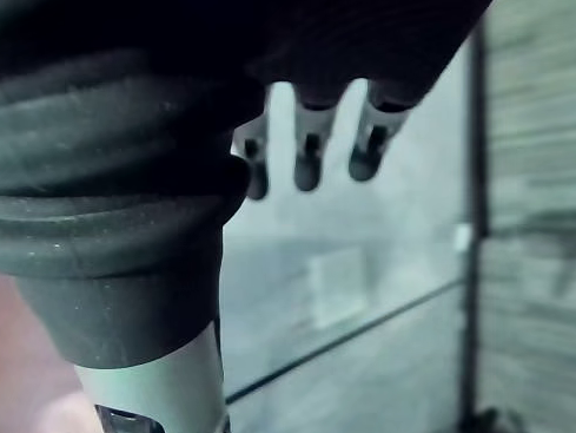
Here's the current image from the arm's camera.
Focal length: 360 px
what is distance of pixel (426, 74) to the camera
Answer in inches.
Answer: Depth: 3.8in.
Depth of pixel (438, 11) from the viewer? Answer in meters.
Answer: Close to 0.071m.
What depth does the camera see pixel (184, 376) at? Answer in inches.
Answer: I'd estimate 3.0in.
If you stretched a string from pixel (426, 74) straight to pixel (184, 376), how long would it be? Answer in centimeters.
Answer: Around 9.7cm.
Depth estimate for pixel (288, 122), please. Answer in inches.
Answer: That's 14.8in.
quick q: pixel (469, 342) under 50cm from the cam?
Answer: No
